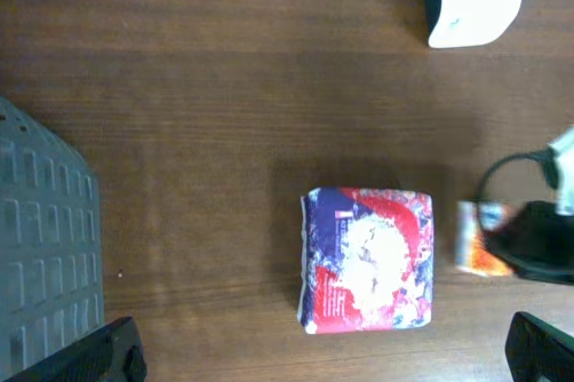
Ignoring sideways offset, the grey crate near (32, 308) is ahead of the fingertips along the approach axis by 10.5 cm.
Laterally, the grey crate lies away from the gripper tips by 18.3 cm to the left.
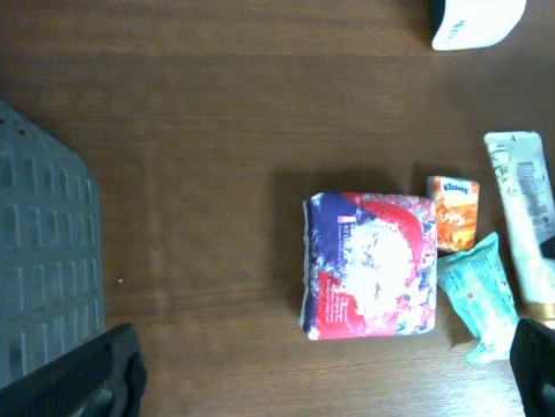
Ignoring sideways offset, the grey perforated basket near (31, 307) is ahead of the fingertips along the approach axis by 11.1 cm.
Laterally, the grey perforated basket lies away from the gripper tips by 18.7 cm to the left.
